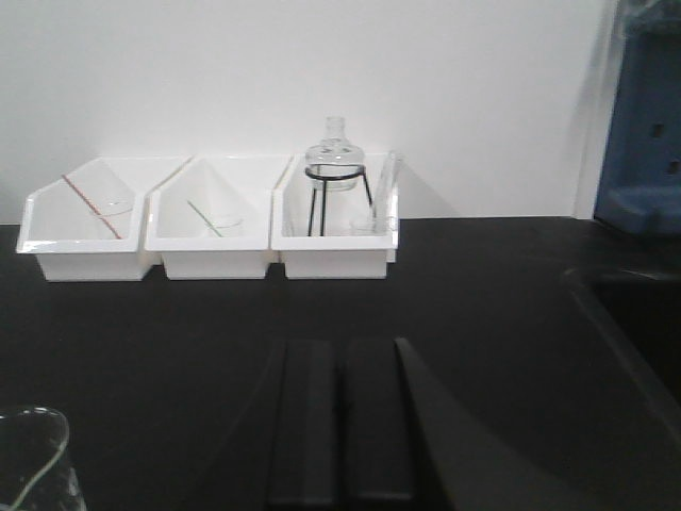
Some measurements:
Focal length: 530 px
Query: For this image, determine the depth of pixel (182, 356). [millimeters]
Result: 531 millimeters
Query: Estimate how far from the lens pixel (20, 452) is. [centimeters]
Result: 31.5 centimeters
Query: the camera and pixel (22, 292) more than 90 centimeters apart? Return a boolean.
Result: False
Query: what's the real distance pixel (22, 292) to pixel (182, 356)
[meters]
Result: 0.285 meters
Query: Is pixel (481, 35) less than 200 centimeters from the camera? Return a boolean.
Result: True
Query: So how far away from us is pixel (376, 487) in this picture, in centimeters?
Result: 7.4 centimeters
